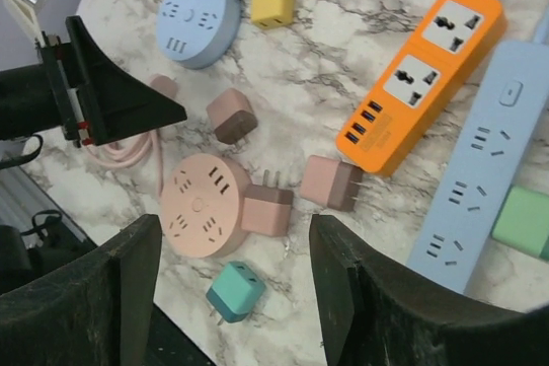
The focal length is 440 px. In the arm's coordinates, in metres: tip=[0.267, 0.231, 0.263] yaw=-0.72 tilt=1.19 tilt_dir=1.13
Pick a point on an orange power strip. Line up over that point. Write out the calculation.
Orange power strip: at (457, 33)
Going straight down, the gripper lands at: (413, 245)
Gap right in the image ≈ 0.048 m
Gap up in the image ≈ 0.155 m
Image right, in the arm's axes = (cos(yaw), sin(yaw)) = (cos(-0.72), sin(-0.72)) = (0.752, -0.659)
Image up, in the arm's axes = (-sin(yaw), cos(yaw)) = (0.659, 0.752)
Move = gap right × image right + gap up × image up = 0.048 × (0.752, -0.659) + 0.155 × (0.659, 0.752) = (0.138, 0.085) m
New position = tip + move = (0.267, 0.231) + (0.138, 0.085) = (0.405, 0.316) m
Distance to move = √(0.138² + 0.085²) = 0.162 m
Lined up before the move (within 0.02 m)? 0.162 ≥ 0.02, so no
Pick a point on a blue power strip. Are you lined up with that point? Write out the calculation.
Blue power strip: at (526, 66)
Going straight down, the gripper lands at: (413, 245)
Gap right in the image ≈ 0.089 m
Gap up in the image ≈ 0.119 m
Image right, in the arm's axes = (cos(yaw), sin(yaw)) = (cos(-0.72), sin(-0.72)) = (0.752, -0.659)
Image up, in the arm's axes = (-sin(yaw), cos(yaw)) = (0.659, 0.752)
Move = gap right × image right + gap up × image up = 0.089 × (0.752, -0.659) + 0.119 × (0.659, 0.752) = (0.145, 0.031) m
New position = tip + move = (0.267, 0.231) + (0.145, 0.031) = (0.412, 0.262) m
Distance to move = √(0.145² + 0.031²) = 0.148 m
Lined up (within 0.02 m)? 0.148 ≥ 0.02, so no
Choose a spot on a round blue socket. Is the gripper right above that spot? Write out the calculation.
Round blue socket: at (198, 12)
Going straight down, the gripper lands at: (413, 245)
Gap right in the image ≈ -0.212 m
Gap up in the image ≈ 0.264 m
Image right, in the arm's axes = (cos(yaw), sin(yaw)) = (cos(-0.72), sin(-0.72)) = (0.752, -0.659)
Image up, in the arm's axes = (-sin(yaw), cos(yaw)) = (0.659, 0.752)
Move = gap right × image right + gap up × image up = -0.212 × (0.752, -0.659) + 0.264 × (0.659, 0.752) = (0.015, 0.338) m
New position = tip + move = (0.267, 0.231) + (0.015, 0.338) = (0.282, 0.569) m
Distance to move = √(0.015² + 0.338²) = 0.338 m
Lined up (within 0.02 m)? 0.338 ≥ 0.02, so no
